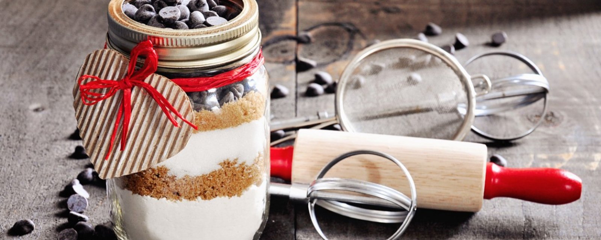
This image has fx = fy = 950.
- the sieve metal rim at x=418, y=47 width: 8.9 cm.
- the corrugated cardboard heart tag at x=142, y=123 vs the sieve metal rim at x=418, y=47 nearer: The corrugated cardboard heart tag.
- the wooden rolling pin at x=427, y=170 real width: 4.1 cm.
